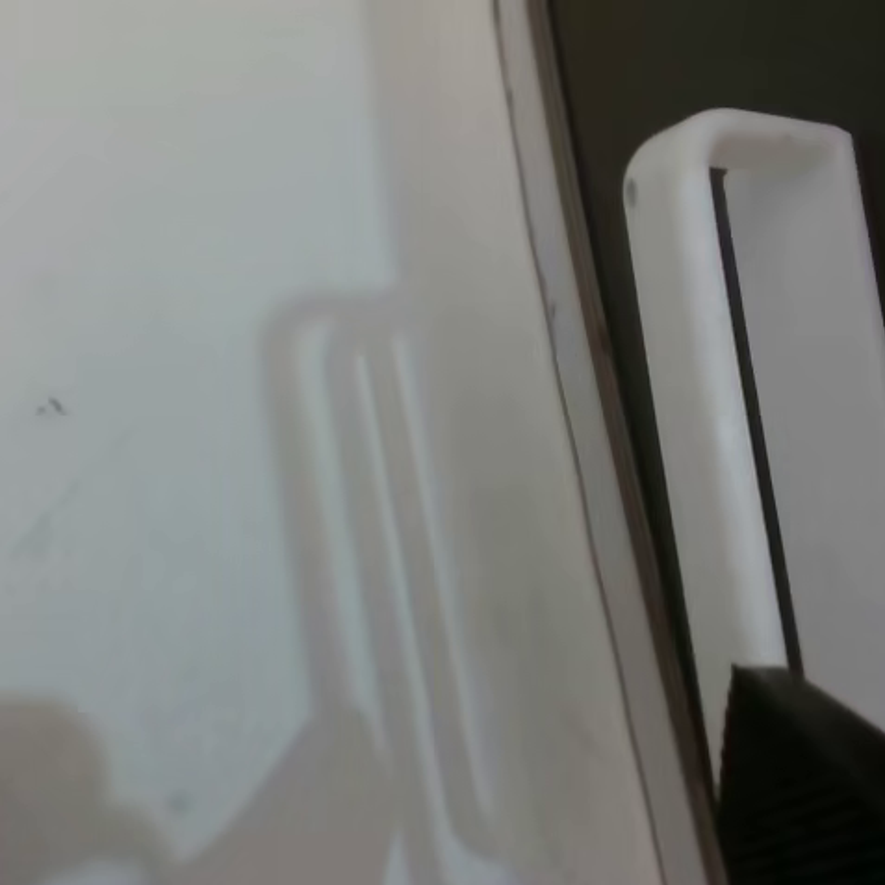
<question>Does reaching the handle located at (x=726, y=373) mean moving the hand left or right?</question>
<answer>Right, as far as I can tell.</answer>
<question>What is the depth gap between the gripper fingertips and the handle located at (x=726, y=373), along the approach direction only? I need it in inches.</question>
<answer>Approx. 0.9 inches.</answer>
